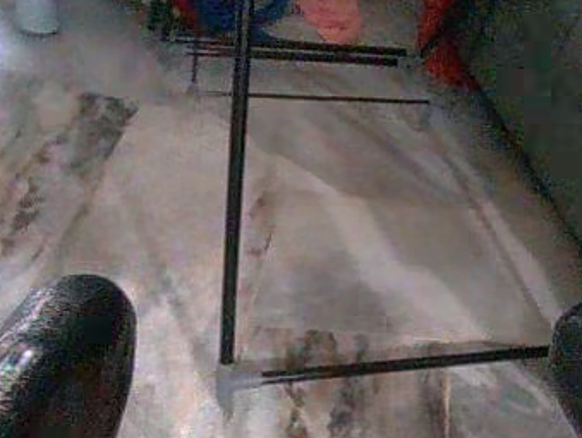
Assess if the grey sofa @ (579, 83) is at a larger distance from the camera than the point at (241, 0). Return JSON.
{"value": true}
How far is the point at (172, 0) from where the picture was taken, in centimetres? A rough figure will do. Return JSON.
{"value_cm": 122}
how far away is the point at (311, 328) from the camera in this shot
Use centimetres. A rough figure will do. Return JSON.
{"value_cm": 98}
